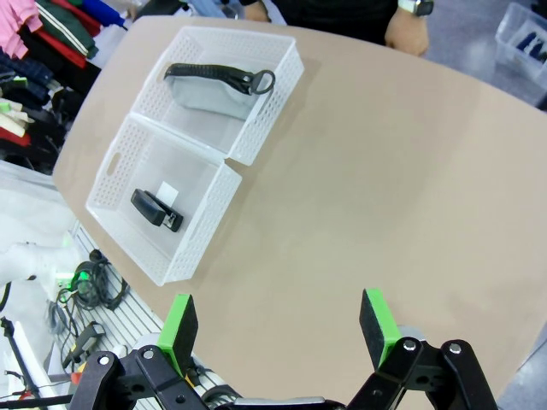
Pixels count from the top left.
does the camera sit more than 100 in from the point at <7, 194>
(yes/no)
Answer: No.
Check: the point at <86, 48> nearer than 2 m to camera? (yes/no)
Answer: Yes.
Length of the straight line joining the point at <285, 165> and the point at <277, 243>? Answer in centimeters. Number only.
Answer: 11.8
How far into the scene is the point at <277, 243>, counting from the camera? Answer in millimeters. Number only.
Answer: 452
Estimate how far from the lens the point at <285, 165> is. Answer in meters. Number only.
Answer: 0.470
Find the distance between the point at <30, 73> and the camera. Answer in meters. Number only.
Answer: 1.222
